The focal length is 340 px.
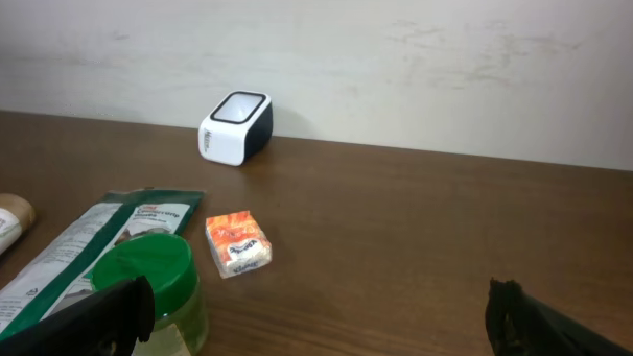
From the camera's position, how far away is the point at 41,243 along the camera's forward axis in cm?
37.2

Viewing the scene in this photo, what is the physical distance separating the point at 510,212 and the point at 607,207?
5.56 inches

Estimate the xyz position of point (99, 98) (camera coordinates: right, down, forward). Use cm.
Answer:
(-46.6, -17.1, 71.4)

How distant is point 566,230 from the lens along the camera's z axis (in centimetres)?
41.3

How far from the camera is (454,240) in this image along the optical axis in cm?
39.0

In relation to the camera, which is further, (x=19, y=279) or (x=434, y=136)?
(x=434, y=136)

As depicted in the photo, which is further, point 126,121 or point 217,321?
point 126,121

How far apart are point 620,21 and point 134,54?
79.1 cm

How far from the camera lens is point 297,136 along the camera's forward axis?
0.653 meters

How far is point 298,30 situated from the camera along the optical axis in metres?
0.563

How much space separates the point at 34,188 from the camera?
1.562 ft

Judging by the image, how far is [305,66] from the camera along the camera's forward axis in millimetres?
588

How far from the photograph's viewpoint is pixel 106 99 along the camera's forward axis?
0.711 m

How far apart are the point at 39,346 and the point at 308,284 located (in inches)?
11.06

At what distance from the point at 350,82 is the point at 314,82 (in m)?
0.063

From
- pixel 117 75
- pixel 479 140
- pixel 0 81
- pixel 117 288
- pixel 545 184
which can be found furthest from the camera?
pixel 0 81

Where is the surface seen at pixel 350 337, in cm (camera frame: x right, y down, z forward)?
(2.8, 13.1, 27.8)

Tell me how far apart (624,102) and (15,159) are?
0.974 meters

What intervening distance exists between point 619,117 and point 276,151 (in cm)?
54.0

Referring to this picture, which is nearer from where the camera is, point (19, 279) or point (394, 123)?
point (19, 279)

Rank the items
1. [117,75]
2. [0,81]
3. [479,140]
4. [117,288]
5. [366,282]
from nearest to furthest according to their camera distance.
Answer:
[117,288]
[366,282]
[479,140]
[117,75]
[0,81]

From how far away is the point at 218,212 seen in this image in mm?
433

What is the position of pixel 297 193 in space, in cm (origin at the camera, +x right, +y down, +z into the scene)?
(-2.7, 2.2, 47.5)
